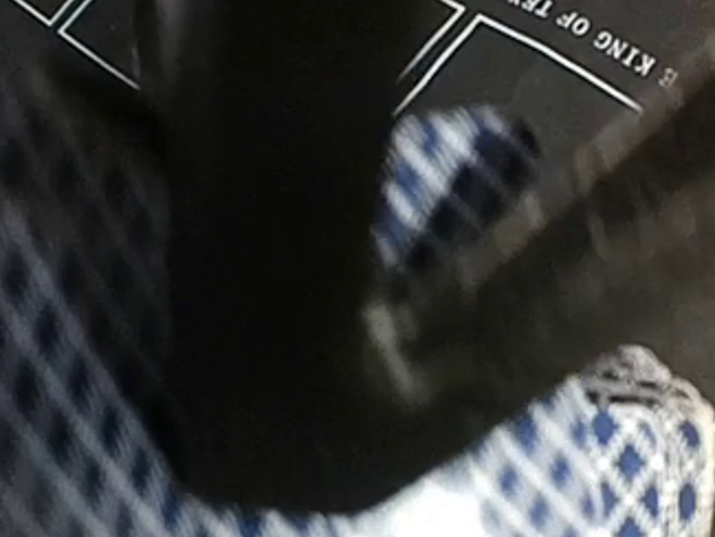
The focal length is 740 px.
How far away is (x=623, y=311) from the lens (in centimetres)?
4.2

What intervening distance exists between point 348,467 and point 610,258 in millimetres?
20

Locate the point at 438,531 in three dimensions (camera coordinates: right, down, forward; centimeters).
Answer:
(0.5, 1.7, 4.7)

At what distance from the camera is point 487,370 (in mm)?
44

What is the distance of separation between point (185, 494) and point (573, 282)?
0.089ft

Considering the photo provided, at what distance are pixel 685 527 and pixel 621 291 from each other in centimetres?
2.2

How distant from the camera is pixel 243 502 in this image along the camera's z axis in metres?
0.045

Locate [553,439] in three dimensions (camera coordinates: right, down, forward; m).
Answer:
(0.013, 0.012, 0.049)

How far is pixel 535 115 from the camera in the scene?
0.245 m

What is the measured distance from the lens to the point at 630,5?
25.1 centimetres

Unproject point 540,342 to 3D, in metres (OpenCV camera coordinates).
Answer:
(0.011, 0.004, 0.043)

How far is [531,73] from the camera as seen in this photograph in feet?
0.822

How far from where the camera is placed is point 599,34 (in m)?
0.250

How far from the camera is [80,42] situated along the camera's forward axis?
29.6 centimetres

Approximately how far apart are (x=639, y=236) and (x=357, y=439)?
2.0 centimetres

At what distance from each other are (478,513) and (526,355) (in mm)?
12

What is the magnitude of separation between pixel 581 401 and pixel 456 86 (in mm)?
219

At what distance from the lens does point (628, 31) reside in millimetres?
248
